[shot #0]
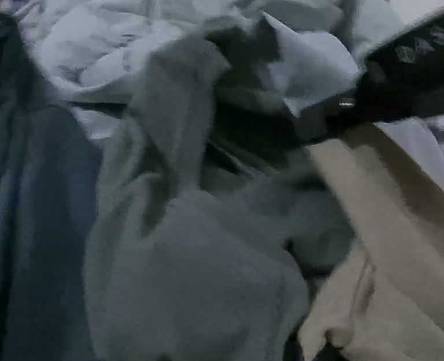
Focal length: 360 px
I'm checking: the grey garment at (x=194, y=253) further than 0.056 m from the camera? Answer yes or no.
Yes.

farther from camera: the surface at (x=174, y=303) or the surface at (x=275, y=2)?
That's the surface at (x=275, y=2).

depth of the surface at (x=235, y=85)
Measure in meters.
Looks like 0.291 m.

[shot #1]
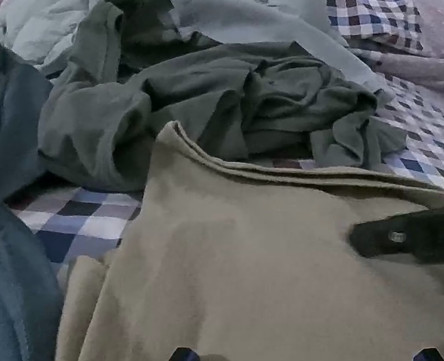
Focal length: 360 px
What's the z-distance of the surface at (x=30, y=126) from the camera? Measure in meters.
0.245 m, roughly.

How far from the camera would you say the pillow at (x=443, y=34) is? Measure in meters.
Around 0.713 m.

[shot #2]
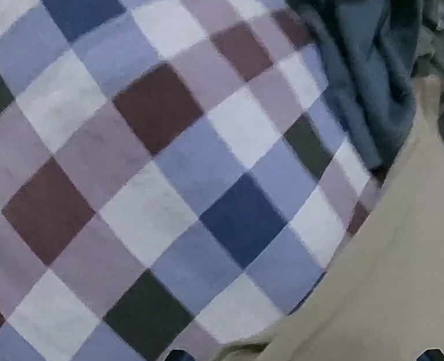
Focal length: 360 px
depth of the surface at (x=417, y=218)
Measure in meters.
I'd say 0.184 m.

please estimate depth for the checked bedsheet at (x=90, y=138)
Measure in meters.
It's about 0.109 m away.

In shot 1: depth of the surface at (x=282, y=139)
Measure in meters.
About 0.292 m from the camera.

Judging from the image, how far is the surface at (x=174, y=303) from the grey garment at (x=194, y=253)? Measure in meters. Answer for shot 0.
0.022 m or so.

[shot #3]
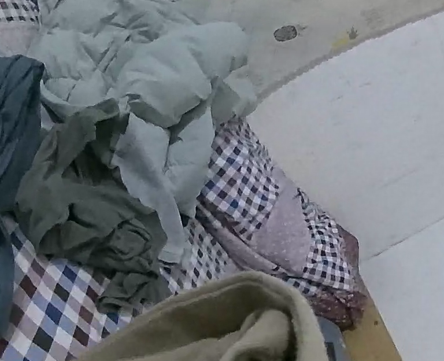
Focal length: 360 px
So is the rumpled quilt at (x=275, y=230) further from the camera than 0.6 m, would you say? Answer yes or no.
Yes.

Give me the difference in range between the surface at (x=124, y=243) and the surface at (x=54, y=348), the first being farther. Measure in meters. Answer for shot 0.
Something like 0.029 m.

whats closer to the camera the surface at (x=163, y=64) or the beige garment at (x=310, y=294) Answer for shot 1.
The beige garment at (x=310, y=294) is nearer the lens.

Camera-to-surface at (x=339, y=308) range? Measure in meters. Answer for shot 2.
The camera is 0.131 m from the surface at (x=339, y=308).

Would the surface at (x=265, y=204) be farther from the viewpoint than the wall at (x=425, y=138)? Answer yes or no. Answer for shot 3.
No.

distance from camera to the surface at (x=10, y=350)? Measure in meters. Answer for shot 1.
About 0.102 m from the camera.

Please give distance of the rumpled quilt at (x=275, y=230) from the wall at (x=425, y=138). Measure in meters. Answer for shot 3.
My estimate is 0.953 m.

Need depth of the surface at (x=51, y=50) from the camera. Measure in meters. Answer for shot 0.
Around 0.391 m.

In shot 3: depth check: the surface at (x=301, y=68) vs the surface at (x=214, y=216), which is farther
The surface at (x=301, y=68) is the farther one.

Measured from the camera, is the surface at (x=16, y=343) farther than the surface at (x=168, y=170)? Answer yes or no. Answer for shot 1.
No.

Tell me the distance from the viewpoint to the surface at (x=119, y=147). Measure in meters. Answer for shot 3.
About 0.661 m.

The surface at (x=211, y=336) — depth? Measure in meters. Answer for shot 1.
It's 0.122 m away.

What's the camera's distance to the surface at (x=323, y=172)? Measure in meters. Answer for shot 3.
Roughly 1.599 m from the viewpoint.

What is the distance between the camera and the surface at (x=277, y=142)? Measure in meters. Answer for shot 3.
The surface at (x=277, y=142) sits about 1.547 m away.

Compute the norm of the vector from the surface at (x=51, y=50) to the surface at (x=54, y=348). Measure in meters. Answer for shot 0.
0.391 m

